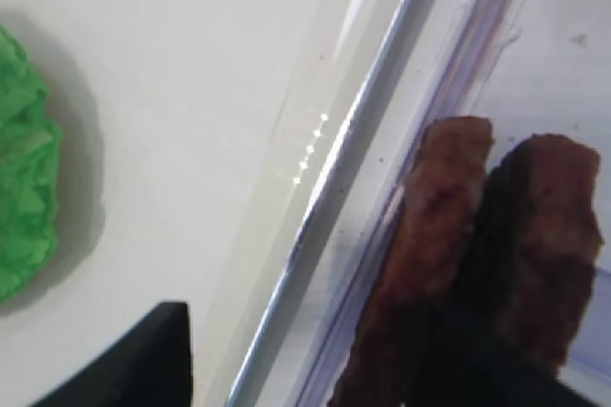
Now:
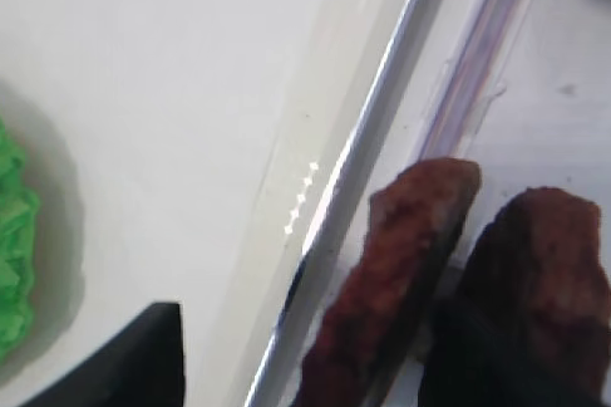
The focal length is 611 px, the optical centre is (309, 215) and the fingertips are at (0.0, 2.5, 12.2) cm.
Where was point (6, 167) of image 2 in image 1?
[31, 98]
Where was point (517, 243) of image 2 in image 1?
[517, 186]
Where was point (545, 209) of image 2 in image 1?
[546, 155]
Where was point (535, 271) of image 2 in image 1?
[529, 212]
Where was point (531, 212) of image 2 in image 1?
[533, 158]
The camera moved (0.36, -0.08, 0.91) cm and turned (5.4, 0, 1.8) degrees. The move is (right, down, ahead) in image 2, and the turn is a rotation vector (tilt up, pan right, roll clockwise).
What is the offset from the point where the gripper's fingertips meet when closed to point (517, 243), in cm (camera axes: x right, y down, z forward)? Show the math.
In image 1: (517, 186)
Lens distortion: small
Without the rotation = (517, 186) rotated by (-5.4, 0, -1.8) degrees = (517, 237)
Disparity in y = 237 - 243 = -6 px, too small to triangulate
Depth by eye ~ 13.1 cm
Right of the camera = (x - centre x) * depth / focal length = (517 - 309) * 13.1 / 611 = 4.5 cm
Down from the camera = (y - centre y) * depth / focal length = (243 - 215) * 13.1 / 611 = 0.6 cm
Offset = (right, down, depth) - fingertips = (4.5, 0.6, 13.1) - (0.0, 2.5, 12.2) = (4.5, -1.9, 0.9) cm
Between the fingers? maybe
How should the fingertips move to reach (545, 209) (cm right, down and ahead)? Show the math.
In image 1: (546, 155)
Lens distortion: small
Without the rotation = (546, 155) rotated by (-5.4, 0, -1.8) degrees = (544, 205)
Disparity in y = 205 - 209 = -4 px, too small to triangulate
Depth by eye ~ 12.9 cm
Right of the camera = (x - centre x) * depth / focal length = (545 - 309) * 12.9 / 611 = 5.0 cm
Down from the camera = (y - centre y) * depth / focal length = (209 - 215) * 12.9 / 611 = -0.1 cm
Offset = (right, down, depth) - fingertips = (5.0, -0.1, 12.9) - (0.0, 2.5, 12.2) = (5.0, -2.6, 0.7) cm
Between the fingers? no
